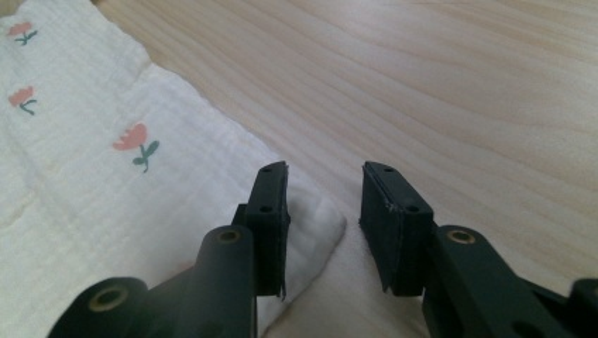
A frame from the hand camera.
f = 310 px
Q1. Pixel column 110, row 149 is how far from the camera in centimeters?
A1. 14.5

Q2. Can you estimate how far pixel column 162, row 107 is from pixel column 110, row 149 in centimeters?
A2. 3.1

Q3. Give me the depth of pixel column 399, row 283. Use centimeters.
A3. 7.3

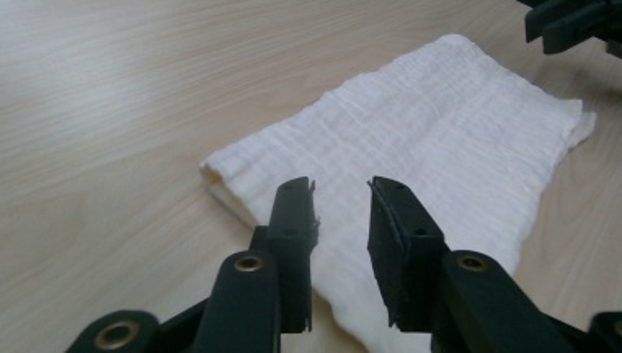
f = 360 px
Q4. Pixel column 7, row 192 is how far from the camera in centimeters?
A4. 15.1

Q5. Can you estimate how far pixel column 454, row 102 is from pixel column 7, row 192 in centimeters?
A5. 27.3

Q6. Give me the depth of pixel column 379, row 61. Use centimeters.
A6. 29.5

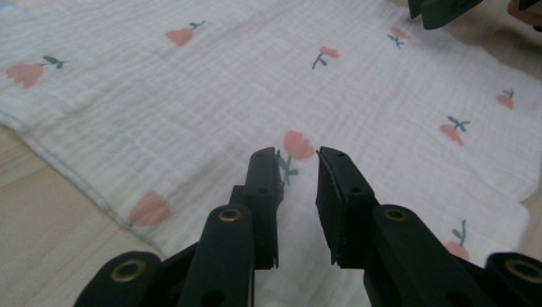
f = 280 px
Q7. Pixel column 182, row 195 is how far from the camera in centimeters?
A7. 12.2

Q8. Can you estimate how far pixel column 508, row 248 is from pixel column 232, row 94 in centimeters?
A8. 16.9

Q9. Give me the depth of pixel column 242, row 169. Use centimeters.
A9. 13.5

